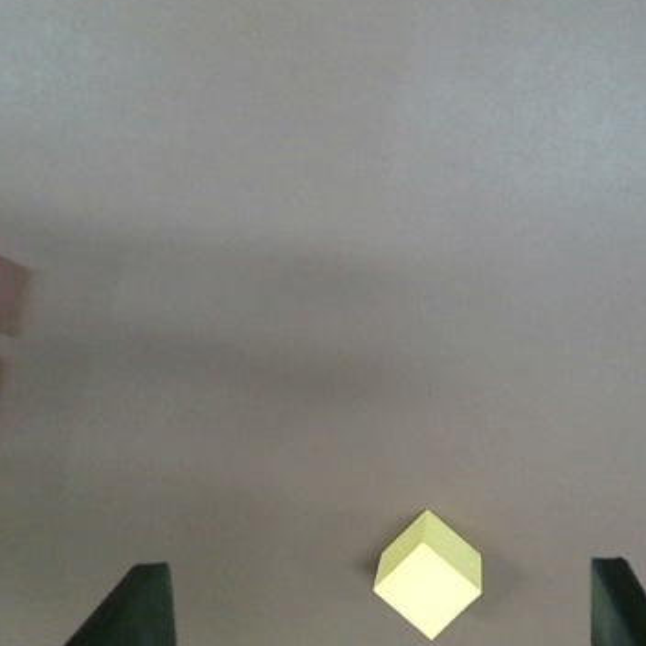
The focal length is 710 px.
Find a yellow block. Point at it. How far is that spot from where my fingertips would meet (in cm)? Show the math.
Where the fingertips would meet: pixel (383, 571), depth ≈ 16.4 cm
Yellow block: pixel (428, 571), depth ≈ 55.8 cm
Ahead = object depth - fingertip depth = 55.8 - 16.4 = 39.4 cm
Right of the fingertips ≈ 0.9 cm
Down from the fingertips ≈ 14.4 cm
Total distance = sqrt(ahead^2 + right^2 + down^2) = sqrt(39.4^2 + 0.9^2 + 14.4^2) = 42.0 cm
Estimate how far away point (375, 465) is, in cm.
60.5
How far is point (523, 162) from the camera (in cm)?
55.2
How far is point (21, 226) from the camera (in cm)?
58.0
